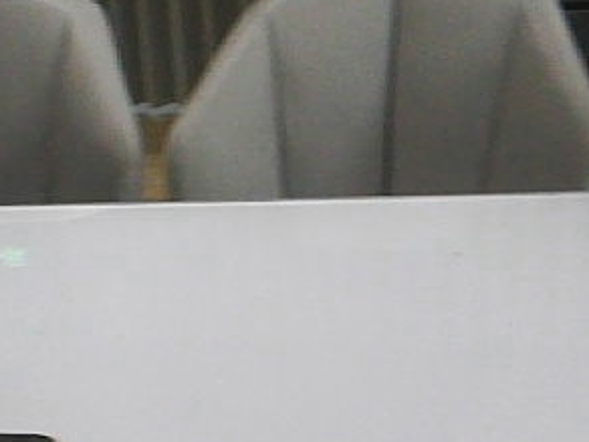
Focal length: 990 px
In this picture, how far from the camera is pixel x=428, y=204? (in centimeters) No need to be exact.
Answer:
87 cm
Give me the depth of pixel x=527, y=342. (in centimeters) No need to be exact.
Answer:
63 cm
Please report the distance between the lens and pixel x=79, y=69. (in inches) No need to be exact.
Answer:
46 in
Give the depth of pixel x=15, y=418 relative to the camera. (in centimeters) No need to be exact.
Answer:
57 cm
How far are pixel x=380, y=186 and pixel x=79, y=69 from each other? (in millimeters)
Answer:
378 mm
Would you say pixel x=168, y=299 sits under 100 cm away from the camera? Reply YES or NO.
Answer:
YES
